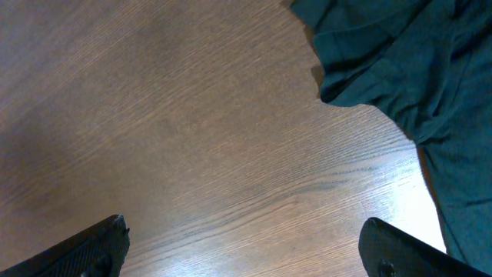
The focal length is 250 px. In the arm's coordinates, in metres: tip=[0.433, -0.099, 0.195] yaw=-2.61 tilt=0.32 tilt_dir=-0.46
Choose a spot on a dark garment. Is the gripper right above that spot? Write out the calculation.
Dark garment: at (403, 49)
Going straight down, the gripper lands at: (275, 139)
Offset right in the picture ≈ 0.122 m
Offset up in the picture ≈ 0.095 m
Picture right, in the arm's axes = (cos(yaw), sin(yaw)) = (cos(-2.61), sin(-2.61)) = (-0.862, -0.507)
Picture up, in the arm's axes = (-sin(yaw), cos(yaw)) = (0.507, -0.862)
Move = offset right * picture right + offset up * picture up = 0.122 * (-0.862, -0.507) + 0.095 * (0.507, -0.862) = (-0.057, -0.144) m
New position = tip + move = (0.433, -0.099) + (-0.057, -0.144) = (0.376, -0.243) m
Length of the move = sqrt((-0.057)^2 + (-0.144)^2) = 0.155 m
Lined up (within 0.02 m)? 0.155 >= 0.02, so no
